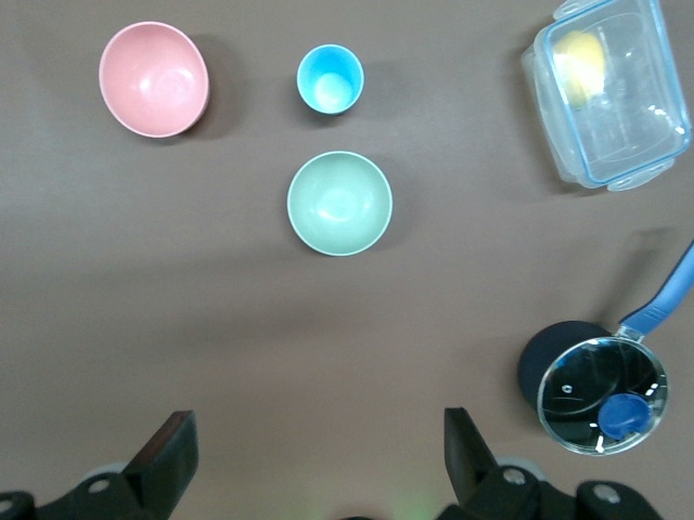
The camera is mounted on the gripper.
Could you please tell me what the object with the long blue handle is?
It is a dark cooking pot with a clear lid.
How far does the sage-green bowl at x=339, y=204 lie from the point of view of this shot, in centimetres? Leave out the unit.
57.7
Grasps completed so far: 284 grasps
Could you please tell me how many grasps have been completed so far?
284 grasps
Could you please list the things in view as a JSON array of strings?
["pink bowl", "blue cup", "mint-green bowl", "clear container with blue-edged lid", "yellow item inside the container", "pot with clear lid and blue handle", "dark gripper parts", "grey-brown surface"]
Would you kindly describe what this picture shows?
Seen from above, a grey-brown surface holds two bowls, a small cup, a clear lidded container with something yellow inside and a lidded pot, with dark gripper parts at the bottom edge.
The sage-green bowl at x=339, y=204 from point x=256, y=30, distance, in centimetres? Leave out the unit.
25.4
